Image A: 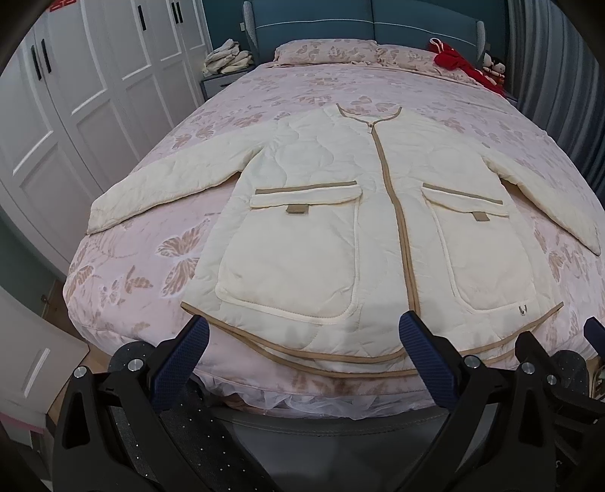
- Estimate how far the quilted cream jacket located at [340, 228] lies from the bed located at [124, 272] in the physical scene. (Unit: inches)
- 13.7 inches
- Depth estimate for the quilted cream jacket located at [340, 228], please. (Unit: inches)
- 11.2 inches
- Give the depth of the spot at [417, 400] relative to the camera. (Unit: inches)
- 8.5 inches
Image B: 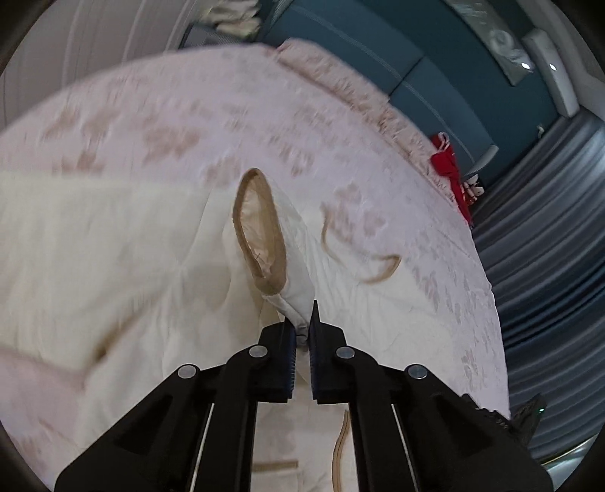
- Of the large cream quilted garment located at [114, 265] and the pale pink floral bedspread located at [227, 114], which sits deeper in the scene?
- the pale pink floral bedspread
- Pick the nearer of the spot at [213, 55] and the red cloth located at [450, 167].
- the spot at [213, 55]
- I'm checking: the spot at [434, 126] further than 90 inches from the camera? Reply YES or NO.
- NO
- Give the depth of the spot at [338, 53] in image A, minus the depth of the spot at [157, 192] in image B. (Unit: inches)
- 33.8 inches
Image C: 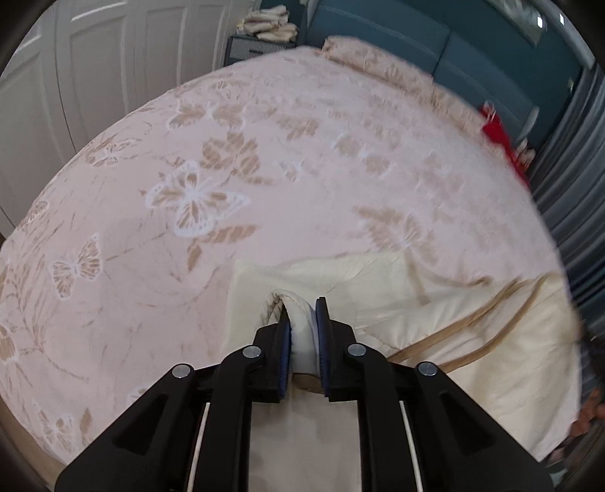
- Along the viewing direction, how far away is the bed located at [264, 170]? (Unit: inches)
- 11.8 inches
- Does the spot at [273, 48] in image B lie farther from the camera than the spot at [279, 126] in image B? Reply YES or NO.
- YES
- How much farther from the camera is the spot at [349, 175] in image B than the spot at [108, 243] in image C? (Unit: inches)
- 15.4 inches
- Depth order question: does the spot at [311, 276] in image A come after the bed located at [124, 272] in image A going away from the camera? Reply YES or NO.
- NO
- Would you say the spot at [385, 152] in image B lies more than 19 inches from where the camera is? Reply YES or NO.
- YES
